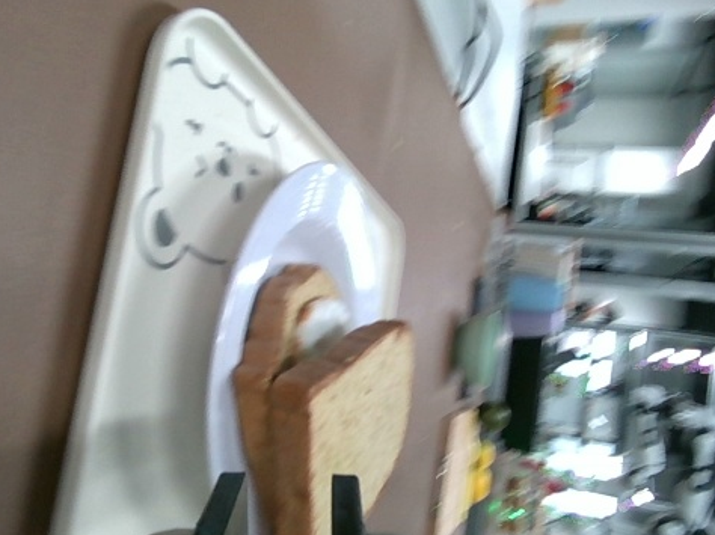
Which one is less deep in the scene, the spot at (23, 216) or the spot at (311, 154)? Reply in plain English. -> The spot at (23, 216) is nearer.
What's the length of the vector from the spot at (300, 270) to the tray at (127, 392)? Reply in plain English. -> About 131 mm, straight-line.
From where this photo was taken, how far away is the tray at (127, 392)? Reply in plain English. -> Approximately 236 mm.
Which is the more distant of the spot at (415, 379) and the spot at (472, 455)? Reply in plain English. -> That's the spot at (472, 455).
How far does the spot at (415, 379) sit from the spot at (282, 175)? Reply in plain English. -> Approximately 458 mm.
